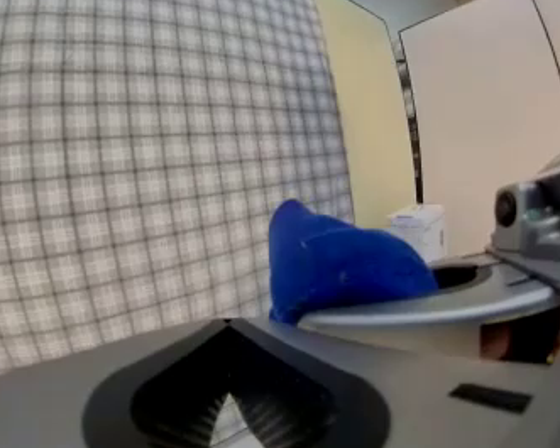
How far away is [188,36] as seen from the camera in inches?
21.13

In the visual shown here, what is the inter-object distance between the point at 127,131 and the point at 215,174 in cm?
24.3

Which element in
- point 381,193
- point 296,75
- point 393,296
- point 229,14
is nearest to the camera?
point 393,296

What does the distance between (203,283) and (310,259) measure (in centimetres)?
55.4

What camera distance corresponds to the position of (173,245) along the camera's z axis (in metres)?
0.561

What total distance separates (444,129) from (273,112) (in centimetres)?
113.9

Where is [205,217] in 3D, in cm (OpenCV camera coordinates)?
(-18.3, -1.5, 61.3)

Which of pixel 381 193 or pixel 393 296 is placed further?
pixel 381 193

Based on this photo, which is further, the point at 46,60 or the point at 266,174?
the point at 266,174

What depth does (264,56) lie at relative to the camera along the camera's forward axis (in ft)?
2.324

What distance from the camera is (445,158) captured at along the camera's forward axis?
135.9cm

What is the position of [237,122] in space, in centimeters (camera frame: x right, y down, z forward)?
(-10.8, -27.9, 65.7)

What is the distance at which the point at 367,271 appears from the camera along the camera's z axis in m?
0.116

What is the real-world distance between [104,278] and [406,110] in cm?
164.3

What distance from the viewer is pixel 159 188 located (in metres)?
0.528

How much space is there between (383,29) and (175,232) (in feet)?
5.196

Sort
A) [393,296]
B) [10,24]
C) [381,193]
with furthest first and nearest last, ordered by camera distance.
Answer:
[381,193], [10,24], [393,296]

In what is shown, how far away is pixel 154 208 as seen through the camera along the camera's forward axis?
0.524 meters

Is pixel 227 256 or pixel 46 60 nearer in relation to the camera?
pixel 46 60

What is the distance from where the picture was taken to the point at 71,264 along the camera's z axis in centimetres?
40.8

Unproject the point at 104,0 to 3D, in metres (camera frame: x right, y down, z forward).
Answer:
(-0.393, -0.543, 0.376)

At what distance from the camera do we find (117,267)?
18.70 inches

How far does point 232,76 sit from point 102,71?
354mm
